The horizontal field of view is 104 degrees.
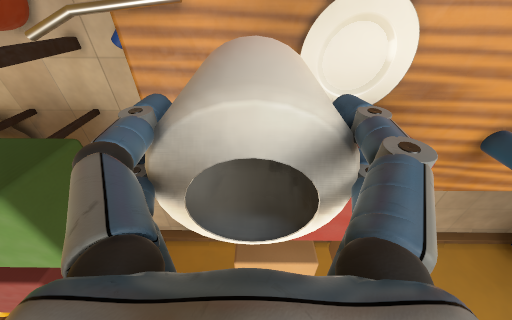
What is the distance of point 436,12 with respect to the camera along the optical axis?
0.38 metres

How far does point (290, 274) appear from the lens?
0.131 ft

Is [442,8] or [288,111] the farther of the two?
[442,8]

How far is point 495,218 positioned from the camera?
1972 mm

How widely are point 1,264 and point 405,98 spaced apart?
949mm

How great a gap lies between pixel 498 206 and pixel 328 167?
9.371 feet

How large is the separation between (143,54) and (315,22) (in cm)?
35.0

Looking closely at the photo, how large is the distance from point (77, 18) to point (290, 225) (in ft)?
4.88

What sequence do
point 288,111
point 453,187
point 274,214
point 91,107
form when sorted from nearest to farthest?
point 288,111, point 274,214, point 453,187, point 91,107

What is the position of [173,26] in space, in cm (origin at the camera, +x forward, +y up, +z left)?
(39.1, 25.9, 16.0)

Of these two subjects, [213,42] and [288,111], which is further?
[213,42]

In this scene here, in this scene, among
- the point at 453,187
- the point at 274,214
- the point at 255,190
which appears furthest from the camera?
the point at 453,187

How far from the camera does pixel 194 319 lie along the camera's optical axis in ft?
0.09

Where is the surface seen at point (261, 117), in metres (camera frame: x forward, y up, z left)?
(0.090, 0.019, -0.002)

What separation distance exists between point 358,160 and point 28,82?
1876 millimetres

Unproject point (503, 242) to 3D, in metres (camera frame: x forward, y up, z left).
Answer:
(2.046, -0.837, -2.512)

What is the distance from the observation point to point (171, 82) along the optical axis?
0.46 meters

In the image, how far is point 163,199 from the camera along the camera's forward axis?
0.413 ft

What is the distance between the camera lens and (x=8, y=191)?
314 mm

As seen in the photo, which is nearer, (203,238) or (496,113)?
(496,113)

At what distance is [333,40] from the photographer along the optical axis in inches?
15.70

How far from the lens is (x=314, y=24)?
1.228ft

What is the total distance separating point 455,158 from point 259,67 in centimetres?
73.8
